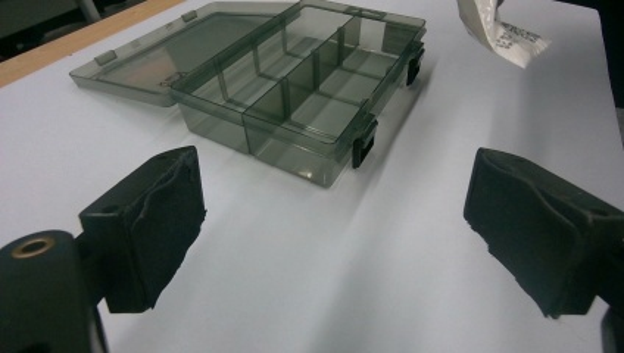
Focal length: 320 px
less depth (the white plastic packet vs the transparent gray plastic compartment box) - the white plastic packet
